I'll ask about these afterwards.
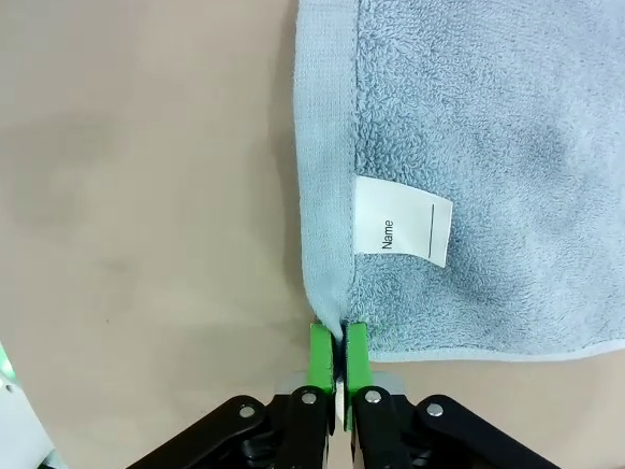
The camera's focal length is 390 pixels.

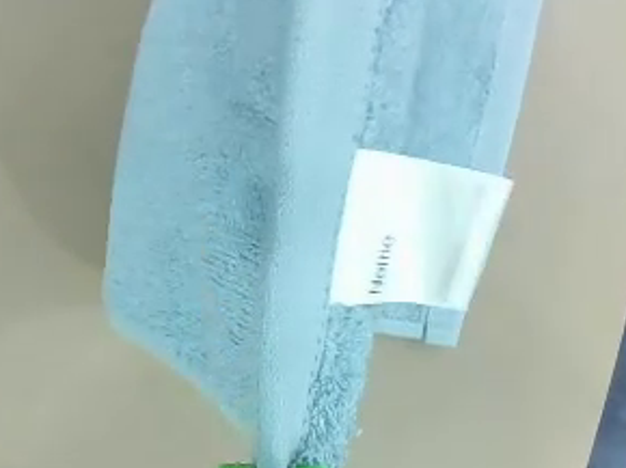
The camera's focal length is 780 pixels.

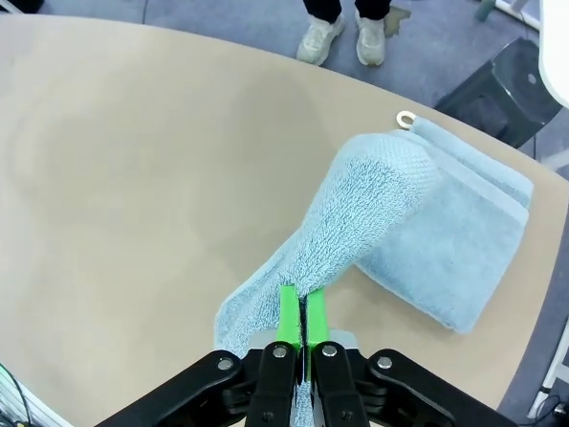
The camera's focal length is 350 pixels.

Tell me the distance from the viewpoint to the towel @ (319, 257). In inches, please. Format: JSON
{"result_in": 5.9}
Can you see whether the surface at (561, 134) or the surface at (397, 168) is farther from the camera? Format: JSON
{"result": "surface at (561, 134)"}
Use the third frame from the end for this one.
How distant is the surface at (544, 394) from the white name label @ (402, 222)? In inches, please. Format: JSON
{"result_in": 5.6}
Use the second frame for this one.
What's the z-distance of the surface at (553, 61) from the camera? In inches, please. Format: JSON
{"result_in": 13.5}
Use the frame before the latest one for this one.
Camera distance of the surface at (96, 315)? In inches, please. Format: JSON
{"result_in": 11.9}
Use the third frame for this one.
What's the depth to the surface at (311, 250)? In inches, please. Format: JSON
{"result_in": 5.9}
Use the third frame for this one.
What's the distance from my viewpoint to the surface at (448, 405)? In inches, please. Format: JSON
{"result_in": 2.9}
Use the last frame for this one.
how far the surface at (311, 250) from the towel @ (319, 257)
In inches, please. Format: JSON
{"result_in": 0.2}
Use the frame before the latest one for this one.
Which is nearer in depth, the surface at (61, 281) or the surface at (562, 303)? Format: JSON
{"result": "surface at (61, 281)"}
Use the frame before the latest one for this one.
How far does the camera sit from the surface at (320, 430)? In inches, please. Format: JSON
{"result_in": 5.7}
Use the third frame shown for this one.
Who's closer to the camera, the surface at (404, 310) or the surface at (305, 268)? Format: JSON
{"result": "surface at (305, 268)"}
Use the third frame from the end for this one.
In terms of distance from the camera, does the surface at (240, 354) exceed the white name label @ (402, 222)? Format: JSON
{"result": true}
